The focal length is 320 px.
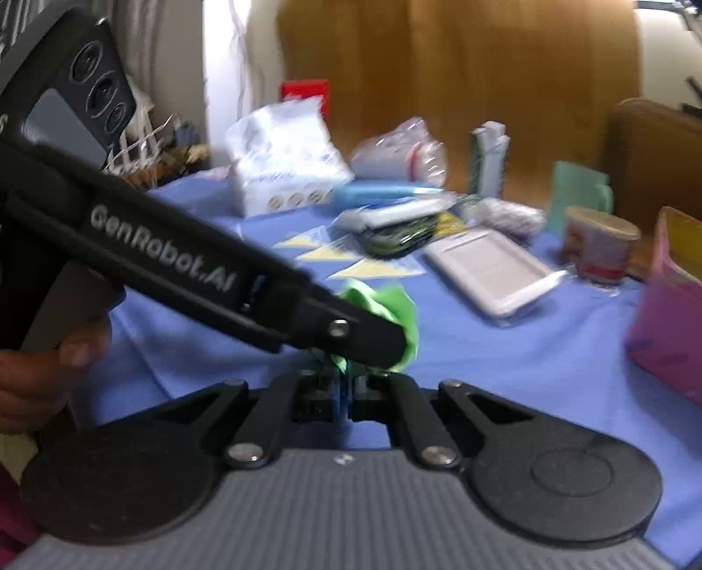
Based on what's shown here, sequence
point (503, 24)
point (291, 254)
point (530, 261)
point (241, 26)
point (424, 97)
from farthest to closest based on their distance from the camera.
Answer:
point (241, 26) > point (424, 97) > point (503, 24) > point (291, 254) > point (530, 261)

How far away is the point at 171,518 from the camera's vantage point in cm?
3.5

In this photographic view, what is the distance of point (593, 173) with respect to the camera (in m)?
0.305

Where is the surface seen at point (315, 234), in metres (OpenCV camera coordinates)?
(-0.028, -0.047, 0.331)

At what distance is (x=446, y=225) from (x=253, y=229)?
0.205 m

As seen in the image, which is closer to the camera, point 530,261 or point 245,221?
point 530,261

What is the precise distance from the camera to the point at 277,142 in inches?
15.32

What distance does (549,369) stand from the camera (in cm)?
15.4

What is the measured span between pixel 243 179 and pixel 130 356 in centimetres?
24.9

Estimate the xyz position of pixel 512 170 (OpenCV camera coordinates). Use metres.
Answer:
(0.282, -0.184, 0.471)

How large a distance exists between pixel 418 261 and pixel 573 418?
0.183m

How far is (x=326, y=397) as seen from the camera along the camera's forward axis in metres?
0.091

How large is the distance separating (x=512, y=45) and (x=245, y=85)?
67.5 centimetres

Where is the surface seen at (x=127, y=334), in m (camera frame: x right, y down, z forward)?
(-0.152, 0.037, 0.192)

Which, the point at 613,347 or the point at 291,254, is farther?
the point at 291,254

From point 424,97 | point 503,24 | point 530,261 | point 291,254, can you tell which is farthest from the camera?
point 424,97

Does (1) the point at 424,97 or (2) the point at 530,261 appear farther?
(1) the point at 424,97

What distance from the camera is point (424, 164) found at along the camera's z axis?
46.5 centimetres

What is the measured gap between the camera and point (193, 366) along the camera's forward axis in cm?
16.9

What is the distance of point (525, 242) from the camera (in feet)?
0.899

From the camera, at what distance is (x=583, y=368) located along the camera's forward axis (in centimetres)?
15.0

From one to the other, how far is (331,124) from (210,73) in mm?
366

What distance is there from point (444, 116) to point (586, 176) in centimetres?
28.4
